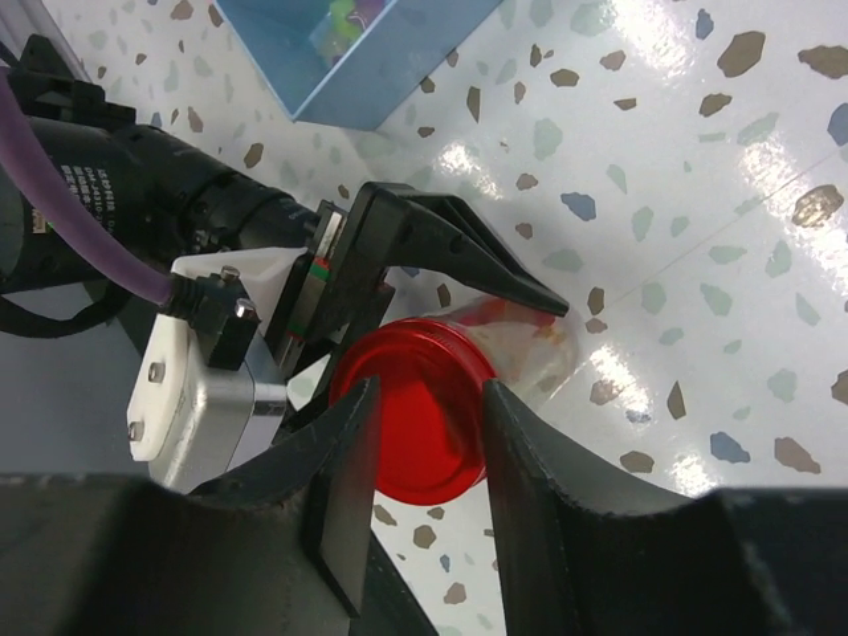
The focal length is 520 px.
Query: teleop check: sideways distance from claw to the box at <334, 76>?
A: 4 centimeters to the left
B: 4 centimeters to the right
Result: A
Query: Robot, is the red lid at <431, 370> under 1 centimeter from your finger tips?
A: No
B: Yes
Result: A
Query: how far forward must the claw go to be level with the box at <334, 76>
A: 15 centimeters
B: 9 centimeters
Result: A
